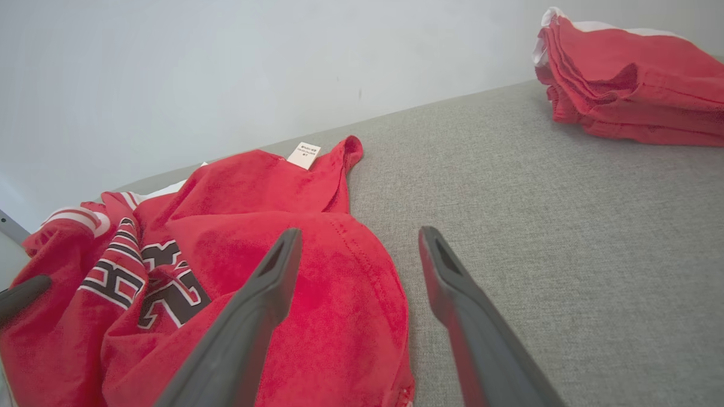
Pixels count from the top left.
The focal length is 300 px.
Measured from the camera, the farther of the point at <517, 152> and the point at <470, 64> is the point at <470, 64>.
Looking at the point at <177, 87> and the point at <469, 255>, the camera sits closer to the point at <469, 255>.
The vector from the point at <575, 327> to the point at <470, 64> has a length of 49.8 centimetres.
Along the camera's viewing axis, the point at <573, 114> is 22.9 centimetres out.
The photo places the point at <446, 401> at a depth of 12.1 centimetres.
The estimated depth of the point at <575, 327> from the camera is 12.7 centimetres.
